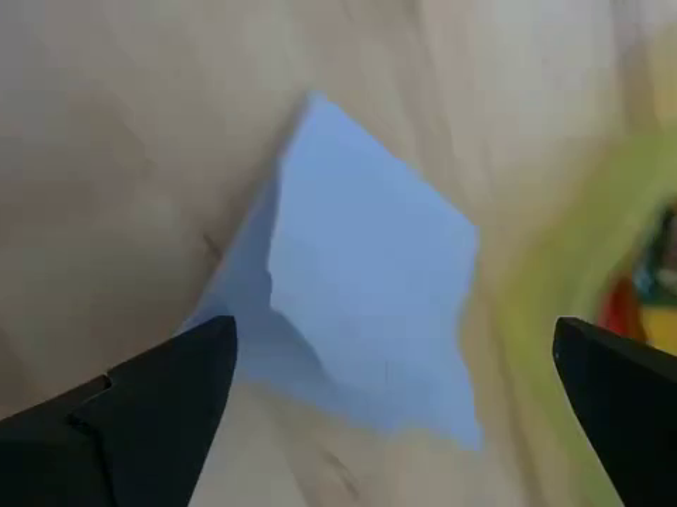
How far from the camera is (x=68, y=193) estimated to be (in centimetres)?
9.8

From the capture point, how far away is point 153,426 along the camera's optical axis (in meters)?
0.072

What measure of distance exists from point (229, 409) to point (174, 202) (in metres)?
0.055

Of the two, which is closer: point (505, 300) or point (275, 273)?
point (275, 273)

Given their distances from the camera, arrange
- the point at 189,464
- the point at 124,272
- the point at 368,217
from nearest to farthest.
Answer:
the point at 189,464 → the point at 124,272 → the point at 368,217

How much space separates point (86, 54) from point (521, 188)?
0.146 metres

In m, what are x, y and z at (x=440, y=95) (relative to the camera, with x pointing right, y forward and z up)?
(0.033, 0.148, 0.052)

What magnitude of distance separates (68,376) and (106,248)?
29 mm

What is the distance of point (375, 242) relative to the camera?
0.139 meters

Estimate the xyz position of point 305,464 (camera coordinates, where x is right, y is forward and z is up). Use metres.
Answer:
(-0.010, 0.135, -0.062)

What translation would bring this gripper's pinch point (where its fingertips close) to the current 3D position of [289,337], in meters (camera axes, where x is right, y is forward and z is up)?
(-0.028, 0.018, -0.003)

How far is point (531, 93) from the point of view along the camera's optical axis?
0.171m

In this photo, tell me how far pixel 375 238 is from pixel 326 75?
4.9 centimetres

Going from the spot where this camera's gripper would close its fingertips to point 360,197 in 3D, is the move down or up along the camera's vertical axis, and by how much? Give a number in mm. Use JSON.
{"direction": "up", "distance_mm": 36}

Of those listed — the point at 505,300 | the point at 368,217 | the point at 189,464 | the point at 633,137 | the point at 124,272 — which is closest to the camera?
the point at 189,464

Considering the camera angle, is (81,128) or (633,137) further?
(633,137)

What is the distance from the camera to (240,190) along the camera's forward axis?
0.117m

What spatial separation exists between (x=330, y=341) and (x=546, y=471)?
0.144 metres

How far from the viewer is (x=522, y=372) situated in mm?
187

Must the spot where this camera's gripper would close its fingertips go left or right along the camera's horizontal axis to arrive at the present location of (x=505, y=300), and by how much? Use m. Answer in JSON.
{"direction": "right", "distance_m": 0.050}

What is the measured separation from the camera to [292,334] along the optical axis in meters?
0.127

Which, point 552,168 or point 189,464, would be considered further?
point 552,168

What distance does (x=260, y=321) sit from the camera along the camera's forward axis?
0.400ft

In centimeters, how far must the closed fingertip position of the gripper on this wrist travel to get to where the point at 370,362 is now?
3.7

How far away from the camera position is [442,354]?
16.0 centimetres

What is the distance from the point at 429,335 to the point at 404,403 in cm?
2.4

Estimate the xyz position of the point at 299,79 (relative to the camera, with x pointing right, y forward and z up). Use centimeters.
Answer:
(-1.0, 12.2, 4.6)
